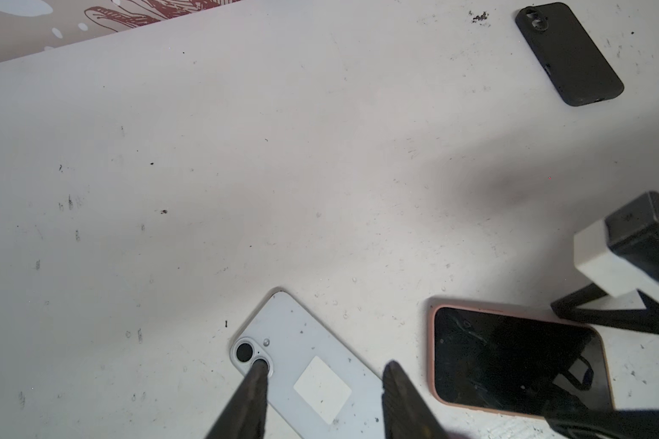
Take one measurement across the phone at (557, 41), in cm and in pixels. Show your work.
Actual size: about 14.8 cm
Opposite edges: (533, 6), (599, 101)
Size in pixels = sqrt((599 - 533)^2 + (101 - 6)^2) = 116 px
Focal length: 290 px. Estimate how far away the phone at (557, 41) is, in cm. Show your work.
Depth = focal length * actual size / size in pixels = 290 * 14.8 / 116 = 37.0 cm
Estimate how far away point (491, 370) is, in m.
0.242
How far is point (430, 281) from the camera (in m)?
0.273
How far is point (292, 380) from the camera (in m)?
0.237
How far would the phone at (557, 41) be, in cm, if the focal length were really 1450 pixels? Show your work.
Depth = focal length * actual size / size in pixels = 1450 * 14.8 / 116 = 185.0 cm
